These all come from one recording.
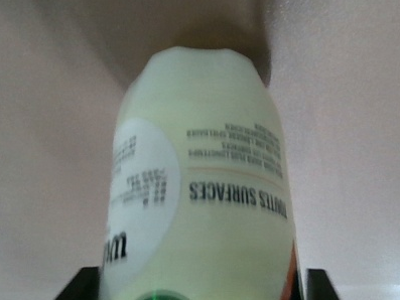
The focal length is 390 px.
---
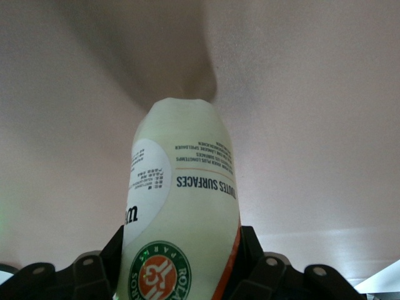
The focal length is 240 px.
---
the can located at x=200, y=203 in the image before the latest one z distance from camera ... 0.123 m
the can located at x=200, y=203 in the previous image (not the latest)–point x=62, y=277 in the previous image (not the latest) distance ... 0.369 m
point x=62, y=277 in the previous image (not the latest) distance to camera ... 0.436 m
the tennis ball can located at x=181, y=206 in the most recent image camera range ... 0.116 m
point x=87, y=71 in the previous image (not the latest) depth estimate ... 0.192 m
